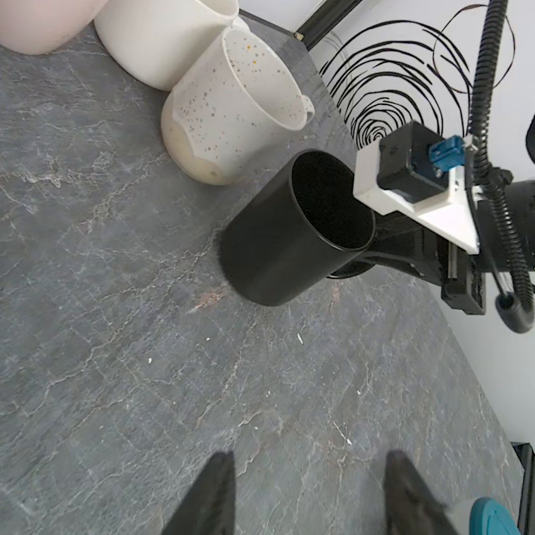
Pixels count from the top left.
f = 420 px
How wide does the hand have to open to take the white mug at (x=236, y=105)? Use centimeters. Close to 7.7 cm.
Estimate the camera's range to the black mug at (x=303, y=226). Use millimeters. 277 mm or so.
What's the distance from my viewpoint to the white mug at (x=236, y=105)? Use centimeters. It's roughly 30.0 cm from the lens.
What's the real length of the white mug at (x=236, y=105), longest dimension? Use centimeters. It comes to about 12.1 cm.
